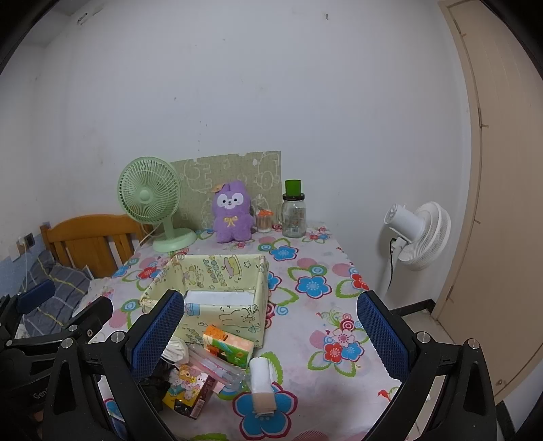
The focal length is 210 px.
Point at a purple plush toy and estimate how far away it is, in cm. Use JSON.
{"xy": [232, 222], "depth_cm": 69.1}
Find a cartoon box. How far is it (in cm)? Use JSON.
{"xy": [225, 291], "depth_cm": 43.9}
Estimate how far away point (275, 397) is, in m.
0.227
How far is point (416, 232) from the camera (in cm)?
66.3
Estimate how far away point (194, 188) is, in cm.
78.0
